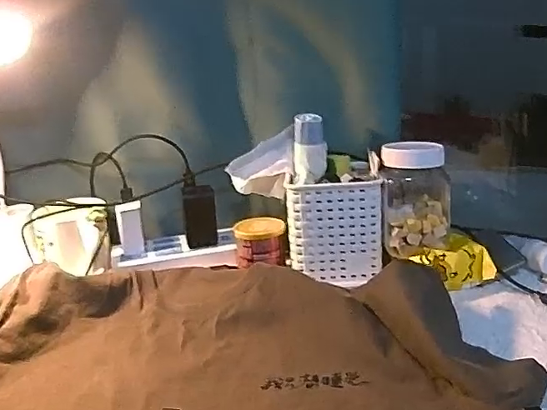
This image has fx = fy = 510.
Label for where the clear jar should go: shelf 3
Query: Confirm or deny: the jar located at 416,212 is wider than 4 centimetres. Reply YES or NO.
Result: YES
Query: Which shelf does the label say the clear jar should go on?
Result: The label says the clear jar should go on shelf 3.
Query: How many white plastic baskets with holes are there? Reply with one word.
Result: One
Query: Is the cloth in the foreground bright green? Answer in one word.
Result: No
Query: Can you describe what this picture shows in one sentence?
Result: A brown cloth with dark writing lies in front of a white basket, a clear jar with a white lid, a small red container and a power strip with chargers plugged in.
